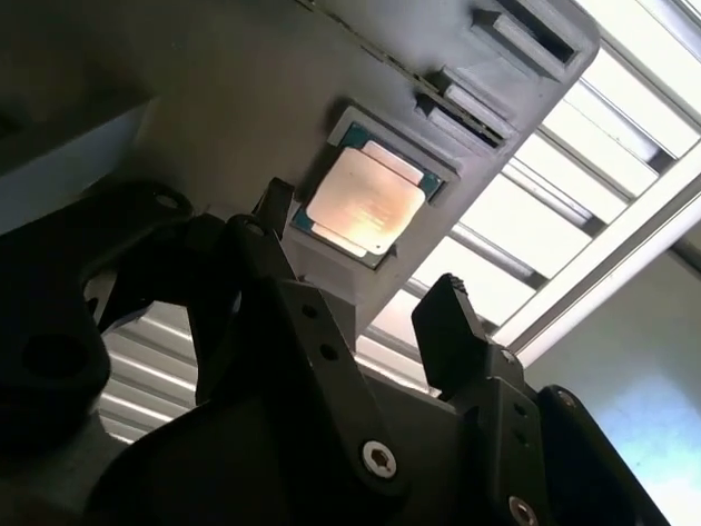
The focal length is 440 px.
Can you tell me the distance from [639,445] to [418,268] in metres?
1.862

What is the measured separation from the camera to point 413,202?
0.191 m

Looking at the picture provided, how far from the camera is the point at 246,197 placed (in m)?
0.205

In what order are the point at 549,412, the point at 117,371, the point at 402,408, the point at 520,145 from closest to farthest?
the point at 402,408, the point at 549,412, the point at 520,145, the point at 117,371

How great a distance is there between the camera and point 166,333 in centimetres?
25.9

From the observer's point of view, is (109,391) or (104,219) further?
(109,391)

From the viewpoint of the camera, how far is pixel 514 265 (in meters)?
0.236

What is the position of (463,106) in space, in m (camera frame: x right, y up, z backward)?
(0.041, 0.058, -0.161)

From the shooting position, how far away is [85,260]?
7.4 centimetres

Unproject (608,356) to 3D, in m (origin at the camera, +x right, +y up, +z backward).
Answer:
(0.815, -0.296, -1.385)

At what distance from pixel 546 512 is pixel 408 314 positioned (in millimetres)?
183

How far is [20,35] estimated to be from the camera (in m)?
0.169

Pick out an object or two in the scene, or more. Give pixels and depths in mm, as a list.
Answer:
- ribbed metal tabletop (517, 219): 221 mm
- cpu (365, 205): 192 mm
- grey fixture tray (216, 107): 184 mm

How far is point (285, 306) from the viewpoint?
84 millimetres

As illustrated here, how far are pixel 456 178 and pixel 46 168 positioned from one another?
148mm

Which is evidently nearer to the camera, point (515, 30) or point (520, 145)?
point (515, 30)

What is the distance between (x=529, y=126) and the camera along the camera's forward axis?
187mm

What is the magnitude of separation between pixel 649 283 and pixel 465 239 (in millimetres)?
1274
